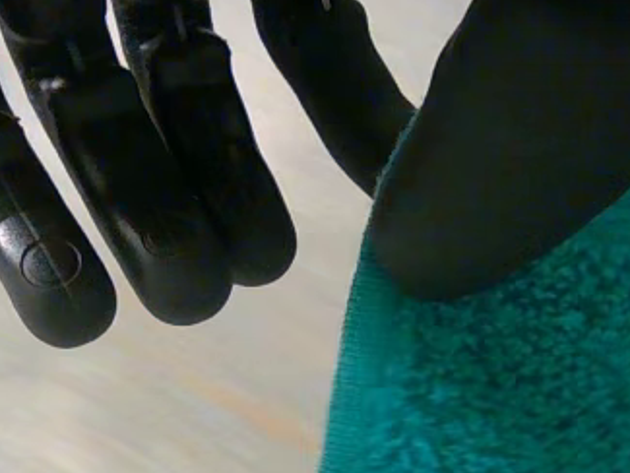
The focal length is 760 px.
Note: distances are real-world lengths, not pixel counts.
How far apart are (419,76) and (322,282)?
16.2 cm

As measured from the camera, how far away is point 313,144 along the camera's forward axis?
58.2cm

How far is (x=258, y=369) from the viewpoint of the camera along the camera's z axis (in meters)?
0.554

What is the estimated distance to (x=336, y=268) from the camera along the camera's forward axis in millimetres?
553

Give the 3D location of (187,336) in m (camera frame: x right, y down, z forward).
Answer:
(-0.099, 0.077, 0.580)

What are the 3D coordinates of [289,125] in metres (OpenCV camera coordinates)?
(-0.020, -0.083, 0.592)

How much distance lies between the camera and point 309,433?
20.89 inches

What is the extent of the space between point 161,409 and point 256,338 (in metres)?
0.096

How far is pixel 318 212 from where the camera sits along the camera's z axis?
568 millimetres

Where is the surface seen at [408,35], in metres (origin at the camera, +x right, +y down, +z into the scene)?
(0.066, -0.143, 0.577)

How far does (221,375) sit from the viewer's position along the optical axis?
0.563 metres

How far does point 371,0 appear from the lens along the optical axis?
1.954 ft

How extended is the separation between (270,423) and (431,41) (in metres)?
0.297

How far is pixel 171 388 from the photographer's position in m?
0.574

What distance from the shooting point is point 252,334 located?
563mm
